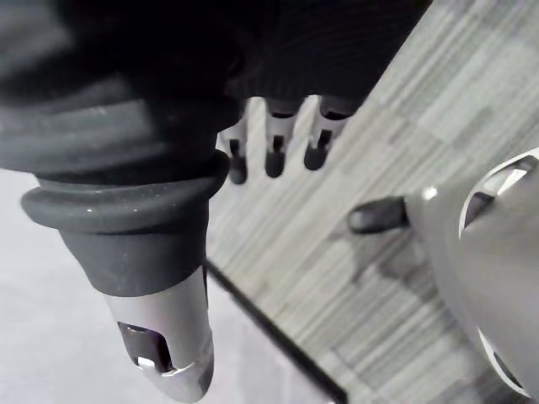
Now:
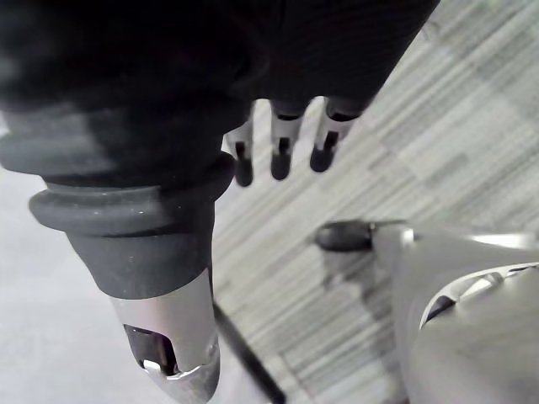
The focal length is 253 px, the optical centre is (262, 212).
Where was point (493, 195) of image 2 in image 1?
[529, 143]
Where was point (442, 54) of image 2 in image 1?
[442, 13]
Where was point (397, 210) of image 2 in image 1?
[429, 179]
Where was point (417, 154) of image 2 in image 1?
[438, 117]
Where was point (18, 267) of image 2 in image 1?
[70, 292]
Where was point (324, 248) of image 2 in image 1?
[358, 232]
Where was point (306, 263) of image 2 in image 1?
[342, 252]
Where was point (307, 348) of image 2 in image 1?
[360, 339]
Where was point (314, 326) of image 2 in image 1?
[363, 315]
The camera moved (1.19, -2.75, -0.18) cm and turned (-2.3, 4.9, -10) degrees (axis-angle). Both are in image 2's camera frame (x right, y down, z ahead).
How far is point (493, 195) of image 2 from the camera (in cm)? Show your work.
Same point in image 1: (529, 143)
Lens distortion: too large to triangulate
Estimated depth ≈ 47.7 cm
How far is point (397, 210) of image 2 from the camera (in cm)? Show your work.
Same point in image 1: (429, 179)
Lens distortion: small
With the camera's turn undone = (429, 179) rotated by (2.3, -4.9, 10) degrees = (404, 197)
Parallax in y = 197 − 210 = -13 px
Pixels from centre = 197 − 212 = -15 px
Depth = (focal length × move down − pixels from centre × move ahead) / parallax = (253 × (-2.75) − (-15) × (-0.18)) / (-13) = (-695.75 − 2.7) / (-13) = -698.45 / (-13) = 53.7 cm
